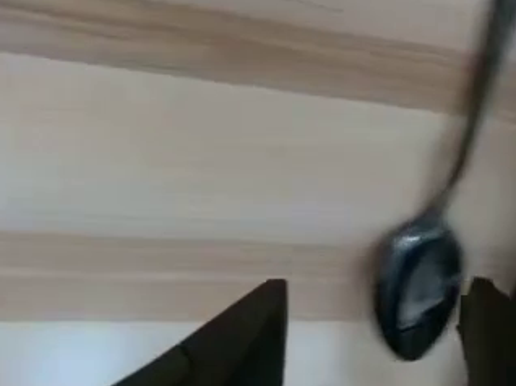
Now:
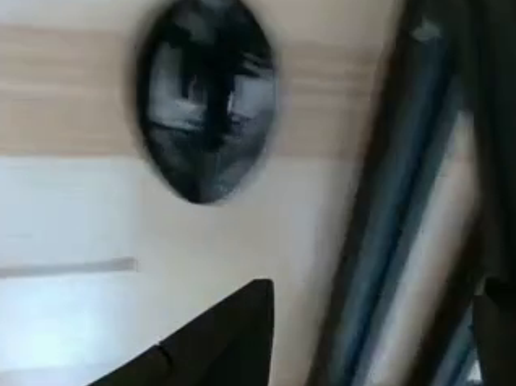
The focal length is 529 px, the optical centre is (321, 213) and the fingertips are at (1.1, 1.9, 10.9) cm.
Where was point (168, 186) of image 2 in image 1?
[383, 345]
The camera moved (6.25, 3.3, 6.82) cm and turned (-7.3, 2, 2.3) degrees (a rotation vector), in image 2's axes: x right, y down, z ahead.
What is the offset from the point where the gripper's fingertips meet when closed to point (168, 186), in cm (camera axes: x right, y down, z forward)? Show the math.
Match in image 1: (383, 345)
Lens distortion: small
Without the rotation = (383, 345) rotated by (7.3, -2, -2.3) degrees = (367, 273)
Disparity in x = 367 - 168 = 199 px
Pixels from centre = 367 - 321 = 46 px
Depth = (focal length * move right - pixels from centre * move ahead) / disparity = (529 * 6.25 - 46 * 6.82) / 199 = (3306.25 - 313.72) / 199 = 2992.53 / 199 = 15.0 cm
Right of the camera = (x - centre x) * depth / focal length = (168 - 321) * 15.0 / 529 = -4.3 cm
Down from the camera = (y - centre y) * depth / focal length = (186 - 213) * 15.0 / 529 = -0.8 cm
From the fingertips = (right, down, depth) - fingertips = (-4.3, -0.8, 15.0) - (1.1, 1.9, 10.9) = (-5.4, -2.7, 4.1) cm
Would closing now pinch that exact spot? no
